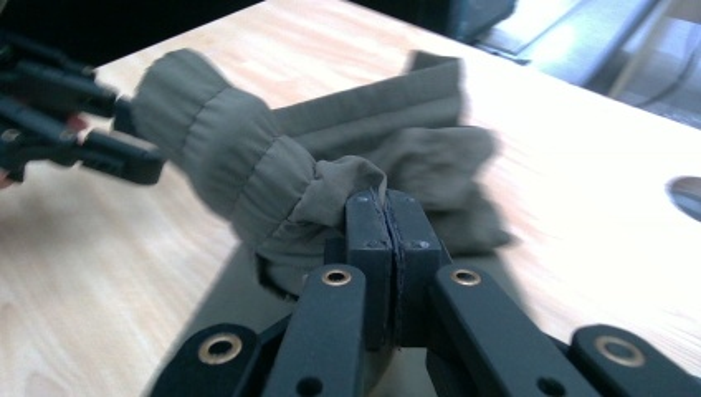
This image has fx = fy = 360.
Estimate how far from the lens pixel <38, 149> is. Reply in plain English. Seen from the camera, pixel <38, 149> lies at a depth of 17.8 centimetres.
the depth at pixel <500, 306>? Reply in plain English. The distance between the lens and pixel <500, 306> is 6.3 centimetres.
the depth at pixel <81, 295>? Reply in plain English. From the viewpoint of this photo, pixel <81, 295> is 23.2 centimetres away.
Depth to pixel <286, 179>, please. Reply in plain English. From the viewpoint of this photo, pixel <286, 179> is 11.8 centimetres away.
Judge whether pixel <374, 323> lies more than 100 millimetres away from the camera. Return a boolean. false
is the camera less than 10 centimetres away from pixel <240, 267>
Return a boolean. false
